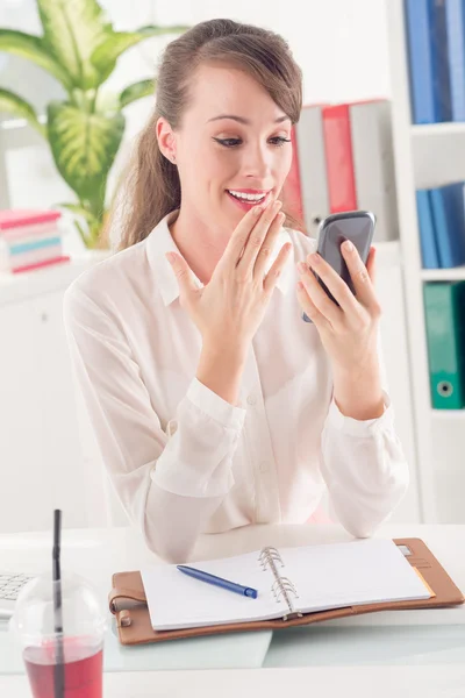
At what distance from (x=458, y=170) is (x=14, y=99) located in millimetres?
1180

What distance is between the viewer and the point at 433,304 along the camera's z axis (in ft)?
8.81

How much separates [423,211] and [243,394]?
1213 millimetres

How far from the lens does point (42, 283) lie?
275cm

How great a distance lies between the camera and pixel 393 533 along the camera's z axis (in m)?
1.43

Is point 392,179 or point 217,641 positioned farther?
point 392,179

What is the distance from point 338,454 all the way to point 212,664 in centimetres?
49

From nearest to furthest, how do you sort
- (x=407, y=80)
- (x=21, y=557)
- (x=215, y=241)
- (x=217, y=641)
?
(x=217, y=641)
(x=21, y=557)
(x=215, y=241)
(x=407, y=80)

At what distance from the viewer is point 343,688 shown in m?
1.02

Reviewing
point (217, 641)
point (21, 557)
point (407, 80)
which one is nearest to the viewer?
point (217, 641)

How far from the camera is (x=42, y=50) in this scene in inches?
113

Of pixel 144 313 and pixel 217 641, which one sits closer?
pixel 217 641

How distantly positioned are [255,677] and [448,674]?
187mm

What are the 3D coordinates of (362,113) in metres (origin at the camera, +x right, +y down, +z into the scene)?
(0.32, -0.59, 2.68)

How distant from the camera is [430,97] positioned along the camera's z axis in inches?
102

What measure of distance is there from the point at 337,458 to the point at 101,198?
1.58 m

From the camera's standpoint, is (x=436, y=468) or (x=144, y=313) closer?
(x=144, y=313)

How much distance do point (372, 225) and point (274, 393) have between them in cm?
32

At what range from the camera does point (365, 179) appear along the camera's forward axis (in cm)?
272

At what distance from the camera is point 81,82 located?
2.93 meters

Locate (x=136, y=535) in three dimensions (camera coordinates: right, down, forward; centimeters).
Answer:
(-13, 26, 148)

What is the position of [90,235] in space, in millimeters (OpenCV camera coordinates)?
(-411, -327, 3088)

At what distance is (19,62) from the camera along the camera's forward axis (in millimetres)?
3277
